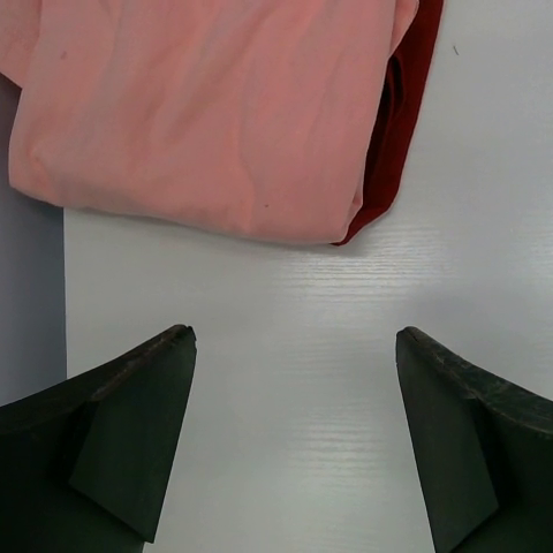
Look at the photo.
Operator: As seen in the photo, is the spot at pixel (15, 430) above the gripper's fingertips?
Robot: No.
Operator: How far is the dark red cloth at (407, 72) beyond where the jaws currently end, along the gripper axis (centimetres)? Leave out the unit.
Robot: 18.1
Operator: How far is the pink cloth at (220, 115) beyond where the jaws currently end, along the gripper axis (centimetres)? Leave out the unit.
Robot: 14.6
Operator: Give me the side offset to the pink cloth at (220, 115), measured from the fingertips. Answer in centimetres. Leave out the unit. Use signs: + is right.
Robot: -4.3
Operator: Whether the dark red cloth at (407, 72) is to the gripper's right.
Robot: Yes.
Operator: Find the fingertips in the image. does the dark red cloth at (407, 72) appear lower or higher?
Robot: Higher.
